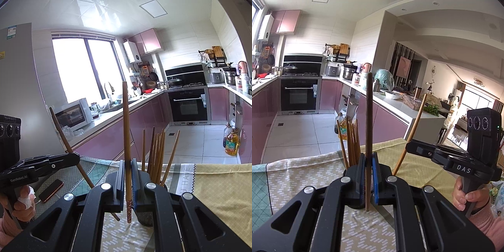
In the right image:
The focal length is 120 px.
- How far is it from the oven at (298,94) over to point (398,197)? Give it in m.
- 2.403 m
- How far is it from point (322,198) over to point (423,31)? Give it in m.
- 2.943 m
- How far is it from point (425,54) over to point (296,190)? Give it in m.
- 4.963 m
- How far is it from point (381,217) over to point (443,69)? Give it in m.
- 5.896 m
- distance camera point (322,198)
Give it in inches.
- 2.4 in
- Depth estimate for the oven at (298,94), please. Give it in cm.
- 184.0 cm
